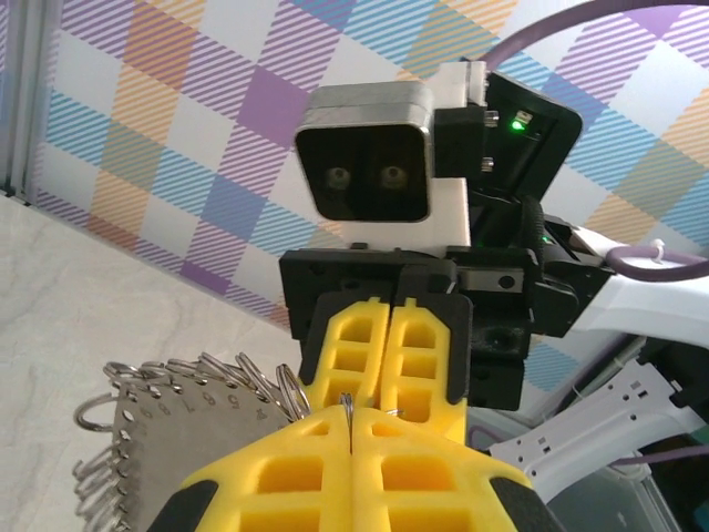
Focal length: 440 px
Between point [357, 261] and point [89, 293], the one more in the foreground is point [357, 261].
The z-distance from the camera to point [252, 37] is 57.8 cm.
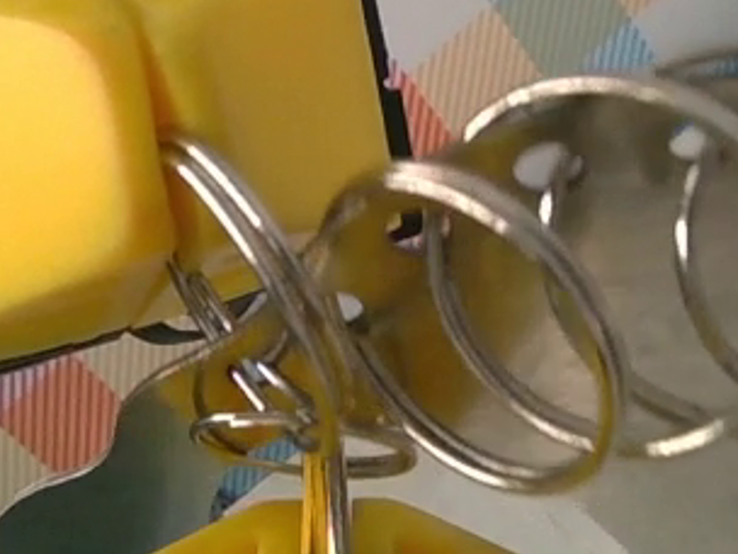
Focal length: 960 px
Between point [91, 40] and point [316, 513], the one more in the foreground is point [91, 40].
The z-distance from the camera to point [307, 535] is 8.1 cm.
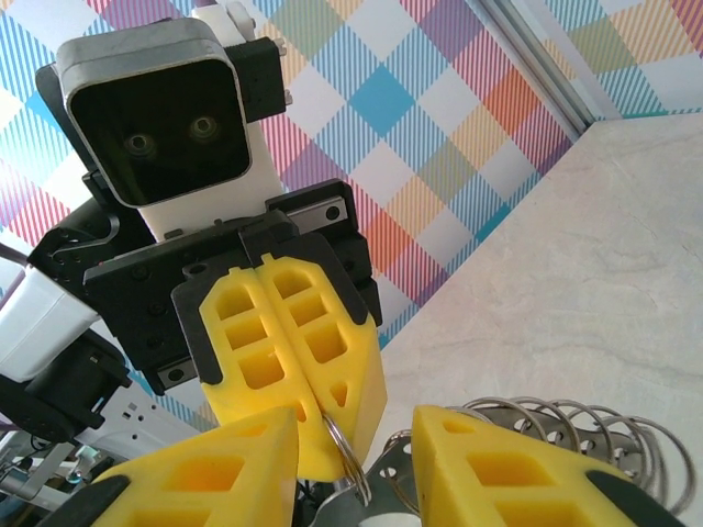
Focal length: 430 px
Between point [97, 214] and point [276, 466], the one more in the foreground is point [276, 466].
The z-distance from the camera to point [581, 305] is 51.1 cm.
